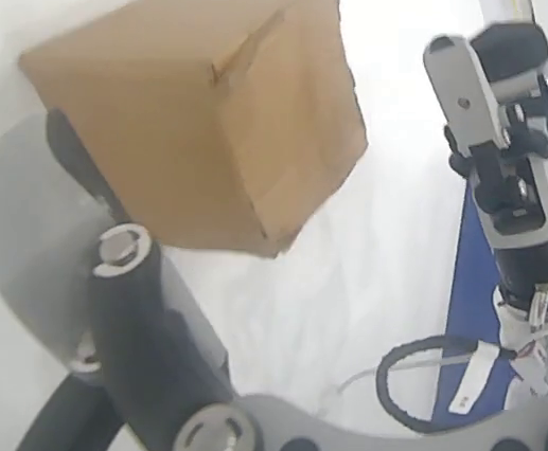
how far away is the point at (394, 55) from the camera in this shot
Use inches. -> 17.5 in
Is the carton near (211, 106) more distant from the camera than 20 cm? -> no
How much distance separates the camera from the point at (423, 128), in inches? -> 20.8 in
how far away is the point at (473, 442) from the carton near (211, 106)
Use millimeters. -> 112 mm
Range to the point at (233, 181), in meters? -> 0.164 m
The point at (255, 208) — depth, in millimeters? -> 169 mm
